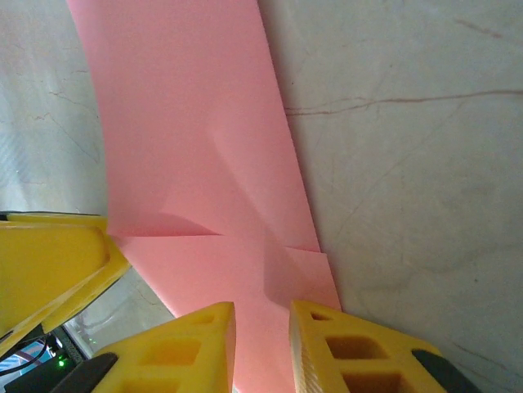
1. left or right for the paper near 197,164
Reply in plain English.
The lateral correction needed for the paper near 197,164 is to the left.
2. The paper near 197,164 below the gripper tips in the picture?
No.
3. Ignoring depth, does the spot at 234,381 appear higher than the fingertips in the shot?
No.
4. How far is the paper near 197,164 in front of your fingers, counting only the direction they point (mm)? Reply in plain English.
In the gripper's forward direction, the gap from the tips to the paper near 197,164 measures 27 millimetres.
